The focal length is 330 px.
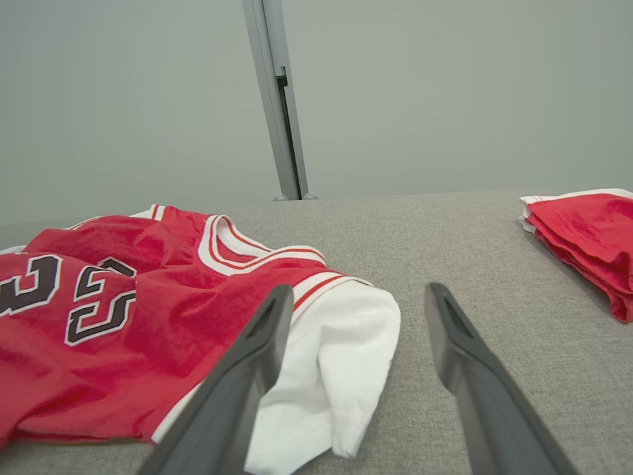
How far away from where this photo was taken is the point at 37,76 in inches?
29.71

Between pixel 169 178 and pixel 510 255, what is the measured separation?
78.7cm

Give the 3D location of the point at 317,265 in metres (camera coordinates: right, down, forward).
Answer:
(0.000, 0.021, 0.250)

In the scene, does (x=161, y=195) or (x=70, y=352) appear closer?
(x=70, y=352)

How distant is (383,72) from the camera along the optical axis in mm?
674

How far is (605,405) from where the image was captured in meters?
0.154

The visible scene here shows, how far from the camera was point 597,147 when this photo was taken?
68.4 centimetres

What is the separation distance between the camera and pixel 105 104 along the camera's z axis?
2.529 feet

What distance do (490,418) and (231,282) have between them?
18.1 cm

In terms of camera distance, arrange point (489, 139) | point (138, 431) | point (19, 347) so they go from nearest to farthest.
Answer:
1. point (138, 431)
2. point (19, 347)
3. point (489, 139)

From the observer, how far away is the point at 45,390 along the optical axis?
0.609 ft

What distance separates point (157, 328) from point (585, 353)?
0.874ft

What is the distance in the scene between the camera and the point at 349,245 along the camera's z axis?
321 millimetres

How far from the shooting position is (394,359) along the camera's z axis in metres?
0.196

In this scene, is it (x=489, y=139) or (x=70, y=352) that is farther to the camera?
(x=489, y=139)

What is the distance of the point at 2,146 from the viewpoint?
2.785ft

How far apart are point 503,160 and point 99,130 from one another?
0.921 meters

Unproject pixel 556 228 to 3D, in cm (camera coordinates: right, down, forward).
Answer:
(20.9, -0.9, 26.5)

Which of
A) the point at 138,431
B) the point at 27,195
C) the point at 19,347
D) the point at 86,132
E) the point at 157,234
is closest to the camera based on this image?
the point at 138,431

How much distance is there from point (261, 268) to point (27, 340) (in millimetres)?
147

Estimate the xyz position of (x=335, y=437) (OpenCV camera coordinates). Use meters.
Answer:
(0.008, 0.087, 0.135)

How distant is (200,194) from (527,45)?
784 mm

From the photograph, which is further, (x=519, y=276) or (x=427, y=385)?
(x=519, y=276)
